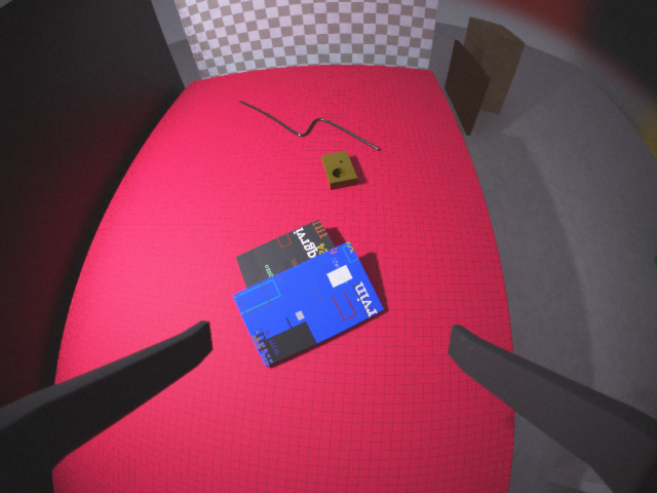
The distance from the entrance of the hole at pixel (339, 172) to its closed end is 1 centimeter.
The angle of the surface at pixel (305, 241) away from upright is 90°.
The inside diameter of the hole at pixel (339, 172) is 2 centimeters.
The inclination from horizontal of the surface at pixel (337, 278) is 17°.
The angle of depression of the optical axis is 61°.
